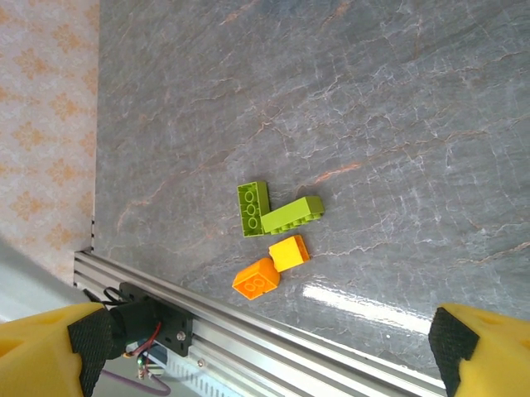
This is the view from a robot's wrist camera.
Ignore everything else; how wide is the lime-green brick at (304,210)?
roughly 0.026 m
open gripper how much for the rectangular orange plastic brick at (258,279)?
roughly 0.036 m
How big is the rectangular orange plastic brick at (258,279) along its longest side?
roughly 0.054 m
